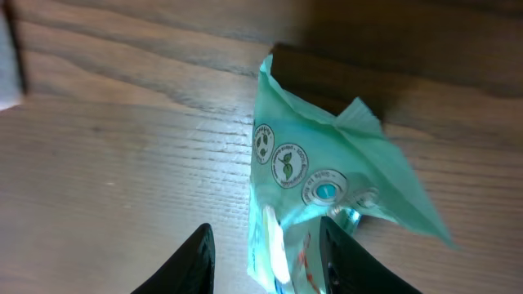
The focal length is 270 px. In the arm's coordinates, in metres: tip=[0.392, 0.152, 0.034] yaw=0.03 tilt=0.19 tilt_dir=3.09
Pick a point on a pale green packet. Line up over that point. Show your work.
Pale green packet: pixel (329, 167)
Where the gripper would land: (259, 239)
Gap right in the picture ≈ 0.022 m
Gap up in the picture ≈ 0.031 m
Picture right, in the arm's axes = (cos(yaw), sin(yaw)) = (cos(0.03), sin(0.03)) = (1.000, 0.030)
Picture up, in the arm's axes = (-sin(yaw), cos(yaw)) = (-0.030, 1.000)
Move = gap right · picture right + gap up · picture up = 0.022 · (1.000, 0.030) + 0.031 · (-0.030, 1.000) = (0.021, 0.032) m
New position = tip + move = (0.392, 0.152) + (0.021, 0.032) = (0.413, 0.184) m
Distance to move = √(0.021² + 0.032²) = 0.038 m
Lined up to begin with (within 0.02 m)? 0.038 ≥ 0.02, so no
